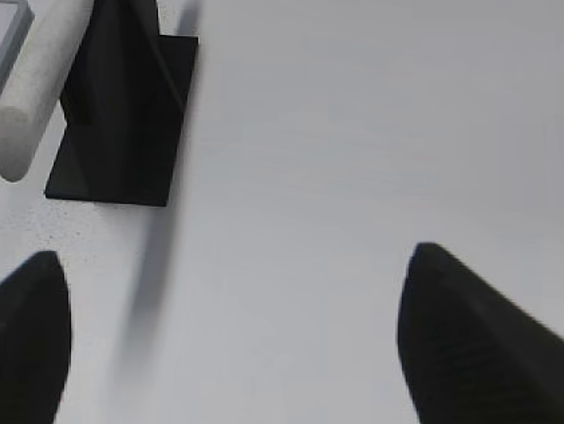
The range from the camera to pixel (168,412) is 33.6 centimeters.
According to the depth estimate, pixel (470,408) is 9.5 centimeters from the camera.
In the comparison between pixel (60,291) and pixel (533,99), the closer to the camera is pixel (60,291).
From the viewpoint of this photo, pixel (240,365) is 35.1 centimeters away.
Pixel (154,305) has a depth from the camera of 36.7 centimeters.
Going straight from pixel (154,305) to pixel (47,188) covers 10.7 centimeters.
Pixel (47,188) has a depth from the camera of 40.3 centimeters.
